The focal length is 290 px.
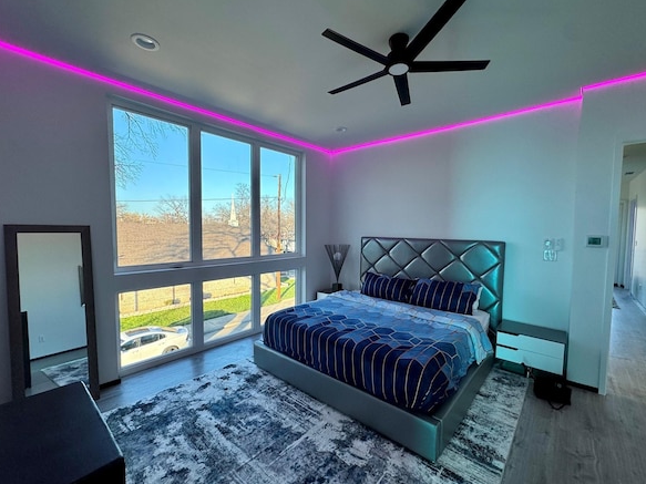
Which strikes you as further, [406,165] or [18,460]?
[406,165]

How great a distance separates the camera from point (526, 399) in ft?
8.60

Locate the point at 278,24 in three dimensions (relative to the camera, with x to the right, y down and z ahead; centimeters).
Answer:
(-30, -151, 201)

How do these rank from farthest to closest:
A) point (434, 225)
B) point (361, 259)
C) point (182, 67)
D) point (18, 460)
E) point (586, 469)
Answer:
1. point (361, 259)
2. point (434, 225)
3. point (182, 67)
4. point (586, 469)
5. point (18, 460)

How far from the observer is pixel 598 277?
2701 mm

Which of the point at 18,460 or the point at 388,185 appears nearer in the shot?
the point at 18,460

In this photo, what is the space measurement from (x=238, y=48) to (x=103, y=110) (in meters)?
1.62

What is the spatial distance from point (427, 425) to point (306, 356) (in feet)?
3.92

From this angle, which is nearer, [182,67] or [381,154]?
[182,67]

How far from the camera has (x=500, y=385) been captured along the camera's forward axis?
285 cm

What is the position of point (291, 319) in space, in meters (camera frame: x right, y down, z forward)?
(-0.32, 0.82, 3.00)

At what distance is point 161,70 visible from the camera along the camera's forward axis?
263 cm

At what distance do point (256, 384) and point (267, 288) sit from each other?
1.82m

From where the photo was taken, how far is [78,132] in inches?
108

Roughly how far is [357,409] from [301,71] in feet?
9.64

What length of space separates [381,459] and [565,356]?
2249mm

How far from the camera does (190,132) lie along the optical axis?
3.60 m

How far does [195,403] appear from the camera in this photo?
2.61 m

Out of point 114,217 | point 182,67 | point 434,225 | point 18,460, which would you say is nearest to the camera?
point 18,460

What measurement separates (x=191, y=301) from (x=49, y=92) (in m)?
2.45

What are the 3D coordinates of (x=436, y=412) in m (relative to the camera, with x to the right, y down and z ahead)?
(0.80, 1.21, 1.99)

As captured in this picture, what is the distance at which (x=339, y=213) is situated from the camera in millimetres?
5262

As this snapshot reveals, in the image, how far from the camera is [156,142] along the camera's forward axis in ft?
11.1
